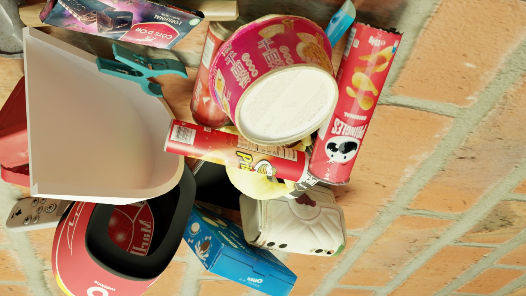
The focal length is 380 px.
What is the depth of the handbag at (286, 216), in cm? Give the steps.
Opposite edges: (241, 220), (344, 220)
True span across the view ≈ 20.5 cm
Apparent span = 344 − 241 = 103 px
Distance = focal length × true span ÷ apparent span = 380 × 20.5 ÷ 103 = 75.6 cm
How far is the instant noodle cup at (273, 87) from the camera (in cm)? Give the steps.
Opposite edges: (273, 14), (273, 145)
True span across the view ≈ 17.2 cm
Apparent span = 145 − 14 = 131 px
Distance = focal length × true span ÷ apparent span = 380 × 17.2 ÷ 131 = 49.9 cm
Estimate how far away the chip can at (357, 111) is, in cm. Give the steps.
Opposite edges: (378, 27), (326, 183)
True span across the view ≈ 23.9 cm
Apparent span = √((378 − 326)² + (183 − 27)²) = 164 px
Distance = focal length × true span ÷ apparent span = 380 × 23.9 ÷ 164 = 55.4 cm
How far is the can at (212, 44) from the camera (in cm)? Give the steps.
Opposite edges: (227, 21), (207, 126)
True span across the view ≈ 15.4 cm
Apparent span = √((227 − 207)² + (126 − 21)²) = 107 px
Distance = focal length × true span ÷ apparent span = 380 × 15.4 ÷ 107 = 54.7 cm
